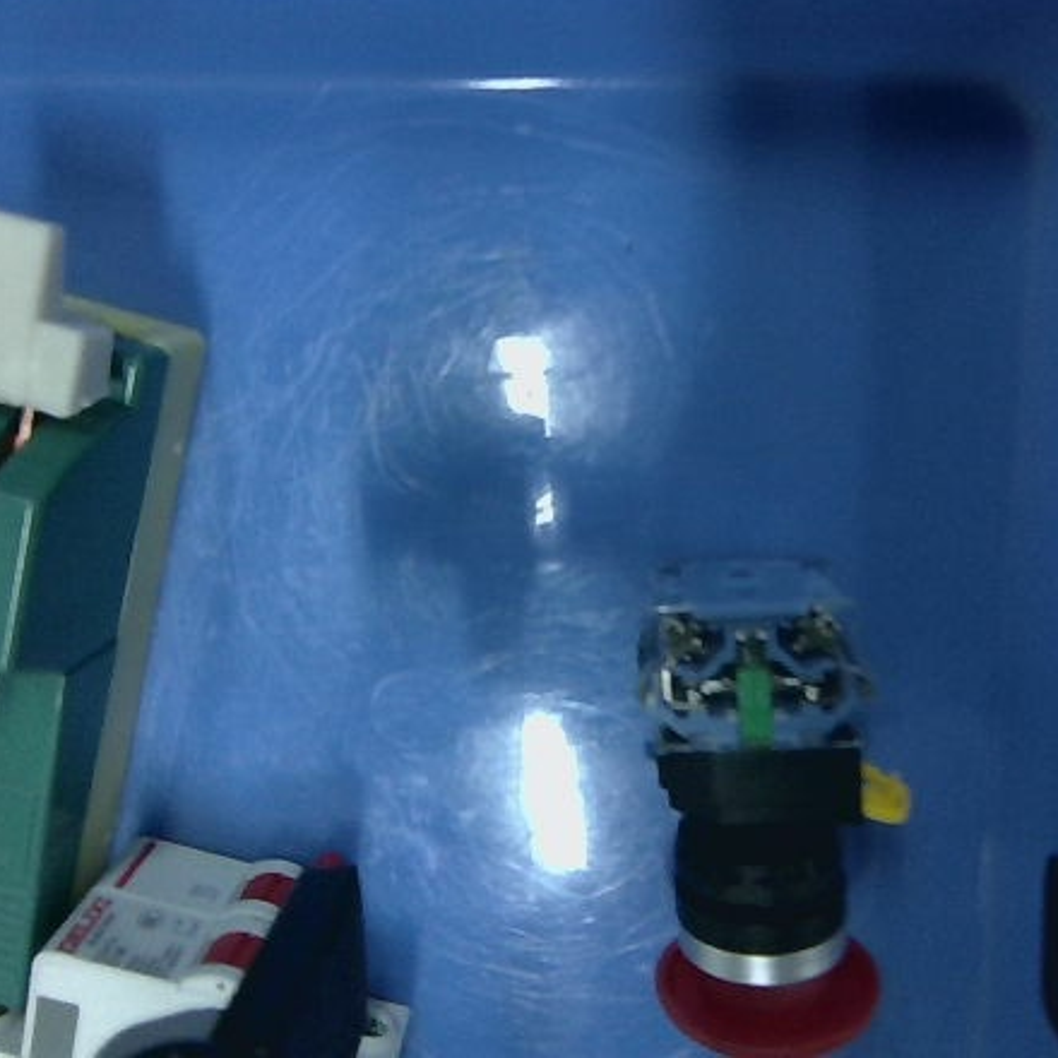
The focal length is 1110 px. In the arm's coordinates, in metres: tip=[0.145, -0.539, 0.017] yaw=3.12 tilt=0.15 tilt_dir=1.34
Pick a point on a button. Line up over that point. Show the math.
Button: pixel (710, 987)
Spot straight below the gripper: (693, 883)
Offset right in the picture: about 0.002 m
Offset up in the picture: about -0.017 m
Picture right, in the arm's axes = (cos(yaw), sin(yaw)) = (cos(3.12), sin(3.12)) = (-1.000, 0.022)
Picture up, in the arm's axes = (-sin(yaw), cos(yaw)) = (-0.022, -1.000)
Move = offset right * picture right + offset up * picture up = 0.002 * (-1.000, 0.022) + (-0.017) * (-0.022, -1.000) = (-0.002, 0.017) m
Goal = tip + move = (0.145, -0.539) + (-0.002, 0.017) = (0.143, -0.522) m
Distance to move = sqrt((-0.002)^2 + 0.017^2) = 0.017 m
Lined up to begin with (within 0.02 m)? 0.017 < 0.02, so yes
